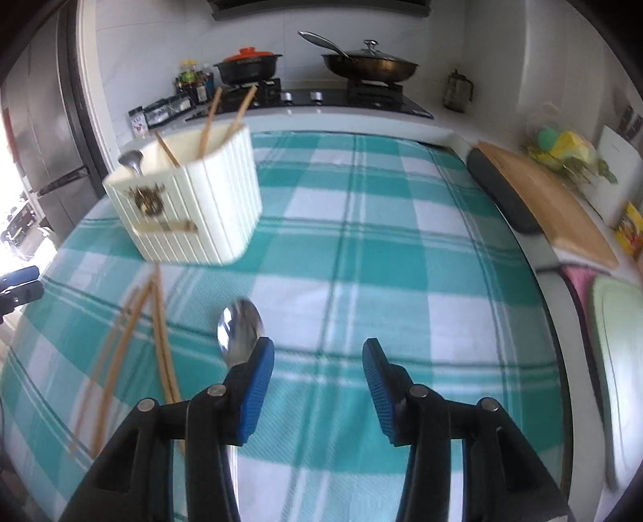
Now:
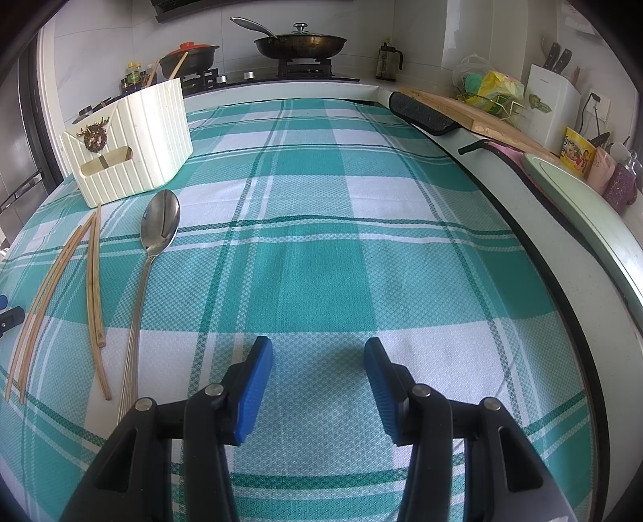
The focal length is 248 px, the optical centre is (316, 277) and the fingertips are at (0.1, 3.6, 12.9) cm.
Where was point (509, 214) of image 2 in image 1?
[558, 342]
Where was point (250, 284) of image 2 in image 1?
[338, 431]
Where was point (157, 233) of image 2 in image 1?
[240, 360]
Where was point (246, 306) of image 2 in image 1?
[333, 450]
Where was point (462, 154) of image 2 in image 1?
[537, 270]
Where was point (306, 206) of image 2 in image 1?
[389, 340]
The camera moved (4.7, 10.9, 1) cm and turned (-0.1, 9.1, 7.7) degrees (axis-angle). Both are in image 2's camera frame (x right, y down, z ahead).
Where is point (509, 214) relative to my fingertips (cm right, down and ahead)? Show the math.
Match in image 1: (558, 342)
Lens distortion: too large to triangulate
Depth ≈ 19.5 cm
Right of the camera ≈ 20.4 cm
Down from the camera ≈ -6.7 cm
From the fingertips = (right, down, depth) − fingertips = (20.4, -6.7, 19.5) − (0.1, 3.6, 12.9) = (20.3, -10.3, 6.6) cm
Between the fingers? no
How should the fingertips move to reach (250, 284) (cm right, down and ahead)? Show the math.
Match in image 1: (338, 431)
Lens distortion: too large to triangulate
Depth ≈ 15.1 cm
Right of the camera = (x − centre x) × depth ÷ focal length = (250 − 316) × 15.1 ÷ 248 = -4.0 cm
Down from the camera = (y − centre y) × depth ÷ focal length = (284 − 277) × 15.1 ÷ 248 = 0.4 cm
From the fingertips = (right, down, depth) − fingertips = (-4.0, 0.4, 15.1) − (0.1, 3.6, 12.9) = (-4.1, -3.2, 2.2) cm
Between the fingers? no
